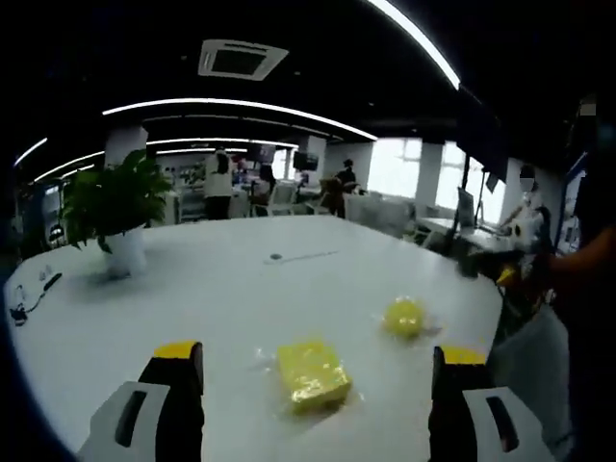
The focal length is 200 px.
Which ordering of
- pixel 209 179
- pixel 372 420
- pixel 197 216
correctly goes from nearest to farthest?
pixel 372 420 < pixel 209 179 < pixel 197 216

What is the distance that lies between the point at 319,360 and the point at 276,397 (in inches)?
2.91

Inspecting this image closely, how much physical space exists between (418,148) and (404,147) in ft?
1.29

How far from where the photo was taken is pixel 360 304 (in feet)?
1.39

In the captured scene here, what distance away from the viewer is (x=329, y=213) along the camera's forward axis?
3.28 meters

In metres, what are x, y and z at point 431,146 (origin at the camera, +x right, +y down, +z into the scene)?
(2.748, -2.546, 3.919)

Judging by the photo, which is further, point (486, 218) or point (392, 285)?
point (486, 218)

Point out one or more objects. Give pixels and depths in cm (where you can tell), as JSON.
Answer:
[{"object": "potted plant", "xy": [113, 217]}, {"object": "square yellow silicone block", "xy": [311, 373], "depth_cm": 20.1}, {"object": "round yellow silicone block", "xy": [404, 315], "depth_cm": 34.4}, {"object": "white table", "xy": [211, 290], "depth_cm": 39.8}]

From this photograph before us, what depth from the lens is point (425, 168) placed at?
13.630 feet

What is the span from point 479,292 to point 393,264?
1.092 feet

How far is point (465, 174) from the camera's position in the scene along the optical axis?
84.4 centimetres

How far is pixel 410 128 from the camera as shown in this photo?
3.75 meters

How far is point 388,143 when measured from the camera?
15.722ft

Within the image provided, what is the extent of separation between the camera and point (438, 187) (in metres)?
3.98

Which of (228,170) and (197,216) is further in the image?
(197,216)

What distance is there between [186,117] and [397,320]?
5.74 metres

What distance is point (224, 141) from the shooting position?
5.25 metres

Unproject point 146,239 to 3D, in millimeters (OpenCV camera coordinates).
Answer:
(-713, -51, 620)
